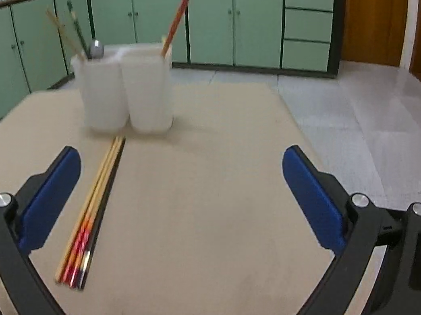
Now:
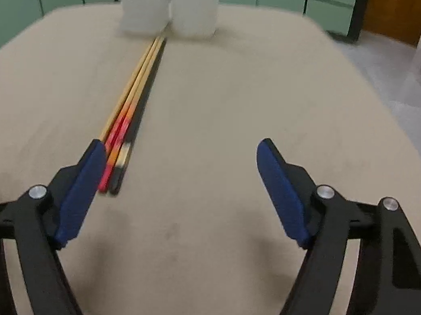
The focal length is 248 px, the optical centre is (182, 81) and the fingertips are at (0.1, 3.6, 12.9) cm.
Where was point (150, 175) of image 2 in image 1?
[107, 274]
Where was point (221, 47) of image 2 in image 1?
[176, 142]
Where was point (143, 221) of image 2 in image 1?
[101, 308]
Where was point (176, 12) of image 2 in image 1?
[132, 112]
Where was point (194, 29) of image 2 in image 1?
[151, 124]
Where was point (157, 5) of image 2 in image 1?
[114, 105]
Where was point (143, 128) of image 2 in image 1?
[101, 236]
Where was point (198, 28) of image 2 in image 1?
[154, 124]
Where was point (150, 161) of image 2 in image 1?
[107, 263]
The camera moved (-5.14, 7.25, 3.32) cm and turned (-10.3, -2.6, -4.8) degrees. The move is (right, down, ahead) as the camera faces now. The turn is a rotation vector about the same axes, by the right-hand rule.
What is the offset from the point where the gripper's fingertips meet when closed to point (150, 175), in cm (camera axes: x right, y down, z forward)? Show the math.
Same point in image 1: (107, 274)
Lens distortion: too large to triangulate
Estimated depth ≈ 16.0 cm
Right of the camera ≈ -2.2 cm
Down from the camera ≈ 6.5 cm
From the fingertips = (right, down, depth) - fingertips = (-2.2, 6.5, 16.0) - (0.1, 3.6, 12.9) = (-2.3, 2.9, 3.1) cm
Between the fingers? no
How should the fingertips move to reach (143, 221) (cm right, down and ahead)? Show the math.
Same point in image 1: (101, 308)
Lens distortion: too large to triangulate
Estimated depth ≈ 13.0 cm
Right of the camera ≈ -2.4 cm
Down from the camera ≈ 8.4 cm
From the fingertips = (right, down, depth) - fingertips = (-2.4, 8.4, 13.0) - (0.1, 3.6, 12.9) = (-2.5, 4.8, 0.1) cm
Between the fingers? no
